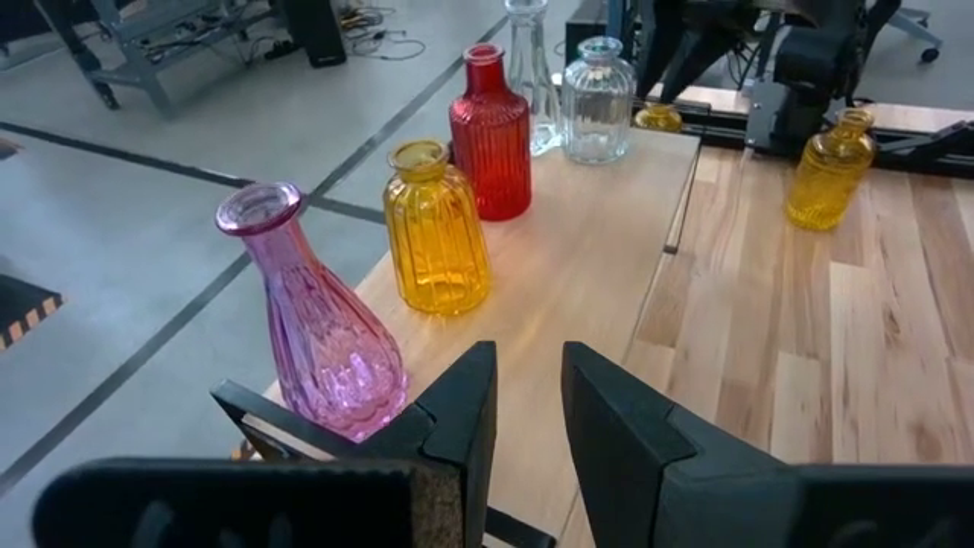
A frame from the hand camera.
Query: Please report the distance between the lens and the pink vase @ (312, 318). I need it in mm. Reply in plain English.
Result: 229 mm, roughly.
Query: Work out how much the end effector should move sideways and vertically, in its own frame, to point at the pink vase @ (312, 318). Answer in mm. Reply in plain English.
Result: Move 93 mm to the left and 40 mm down.
